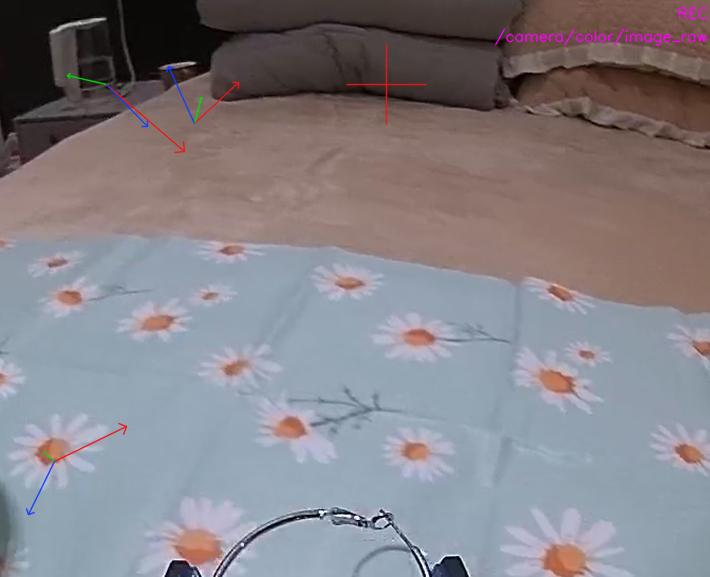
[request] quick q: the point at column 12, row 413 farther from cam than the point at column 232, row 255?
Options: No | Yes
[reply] No
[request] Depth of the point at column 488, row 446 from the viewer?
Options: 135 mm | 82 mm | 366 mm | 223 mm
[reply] 366 mm
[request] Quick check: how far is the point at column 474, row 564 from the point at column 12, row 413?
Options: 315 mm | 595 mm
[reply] 315 mm
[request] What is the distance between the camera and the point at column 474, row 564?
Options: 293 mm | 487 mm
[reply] 293 mm
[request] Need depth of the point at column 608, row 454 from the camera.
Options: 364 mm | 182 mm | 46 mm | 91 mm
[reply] 364 mm
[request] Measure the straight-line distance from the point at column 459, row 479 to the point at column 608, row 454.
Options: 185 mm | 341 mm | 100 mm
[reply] 100 mm
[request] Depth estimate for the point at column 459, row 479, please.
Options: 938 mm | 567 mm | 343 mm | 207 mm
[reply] 343 mm
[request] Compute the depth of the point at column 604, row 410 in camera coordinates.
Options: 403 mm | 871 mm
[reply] 403 mm
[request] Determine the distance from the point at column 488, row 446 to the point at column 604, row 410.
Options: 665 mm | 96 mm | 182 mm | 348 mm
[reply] 96 mm
